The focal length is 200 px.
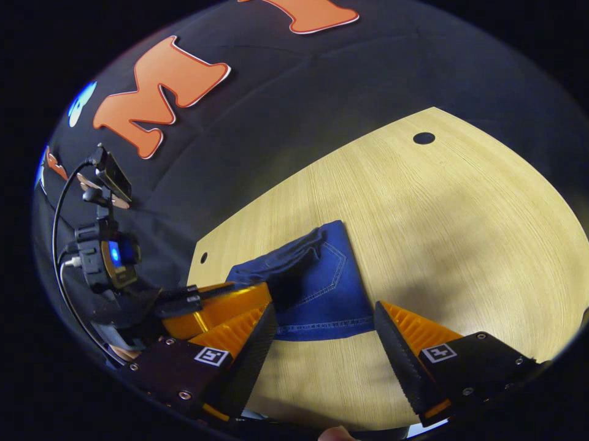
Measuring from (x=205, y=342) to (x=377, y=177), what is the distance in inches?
16.32

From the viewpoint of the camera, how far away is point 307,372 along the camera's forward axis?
227 millimetres

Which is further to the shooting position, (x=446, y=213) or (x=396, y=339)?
(x=446, y=213)

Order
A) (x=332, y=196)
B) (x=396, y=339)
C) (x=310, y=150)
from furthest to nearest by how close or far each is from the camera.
(x=310, y=150)
(x=332, y=196)
(x=396, y=339)

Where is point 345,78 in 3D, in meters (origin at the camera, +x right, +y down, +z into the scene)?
(0.099, -0.367, 0.321)

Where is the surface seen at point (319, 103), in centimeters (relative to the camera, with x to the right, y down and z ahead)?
(4.9, -31.2, 38.0)

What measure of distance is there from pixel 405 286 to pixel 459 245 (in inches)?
4.04

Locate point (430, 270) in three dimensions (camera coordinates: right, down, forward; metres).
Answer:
(0.181, 0.077, 0.210)

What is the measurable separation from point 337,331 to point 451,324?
0.163 metres

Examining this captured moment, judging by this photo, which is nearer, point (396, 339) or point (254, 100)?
point (396, 339)

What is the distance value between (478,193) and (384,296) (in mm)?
245

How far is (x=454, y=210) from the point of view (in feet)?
0.750

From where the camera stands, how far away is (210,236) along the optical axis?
2.549 feet

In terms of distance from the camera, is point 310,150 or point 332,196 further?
point 310,150

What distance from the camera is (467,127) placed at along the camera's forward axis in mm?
284

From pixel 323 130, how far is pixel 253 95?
21.0cm

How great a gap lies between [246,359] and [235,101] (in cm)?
47.4

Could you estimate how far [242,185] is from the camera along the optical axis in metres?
0.592

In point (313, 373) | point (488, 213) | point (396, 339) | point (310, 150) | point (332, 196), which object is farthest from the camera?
point (310, 150)

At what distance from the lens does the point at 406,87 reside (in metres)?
0.336

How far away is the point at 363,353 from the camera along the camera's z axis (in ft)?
0.655

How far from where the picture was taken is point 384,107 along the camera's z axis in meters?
0.401

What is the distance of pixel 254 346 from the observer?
0.089 metres
